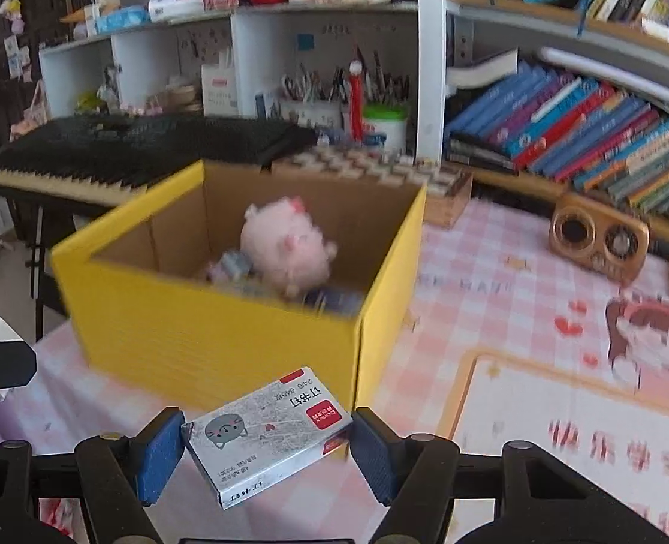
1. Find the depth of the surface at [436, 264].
0.516m
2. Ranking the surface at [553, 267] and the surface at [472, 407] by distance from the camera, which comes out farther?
the surface at [553, 267]
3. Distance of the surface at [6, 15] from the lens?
1.325m
